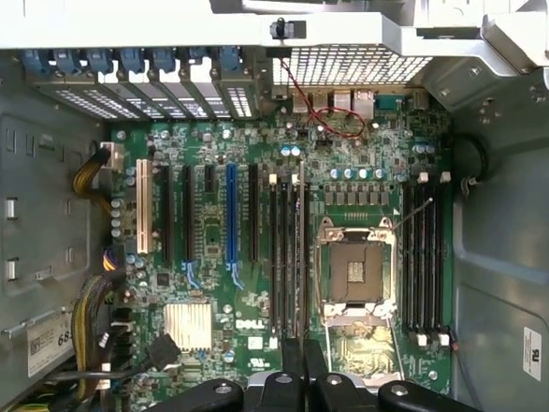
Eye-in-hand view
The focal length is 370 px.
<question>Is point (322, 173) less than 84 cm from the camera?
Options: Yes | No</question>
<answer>Yes</answer>
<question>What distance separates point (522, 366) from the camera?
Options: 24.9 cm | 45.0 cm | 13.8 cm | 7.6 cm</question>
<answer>24.9 cm</answer>
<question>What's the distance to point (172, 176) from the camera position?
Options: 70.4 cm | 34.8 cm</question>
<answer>34.8 cm</answer>
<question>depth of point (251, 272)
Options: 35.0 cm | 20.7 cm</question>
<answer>35.0 cm</answer>
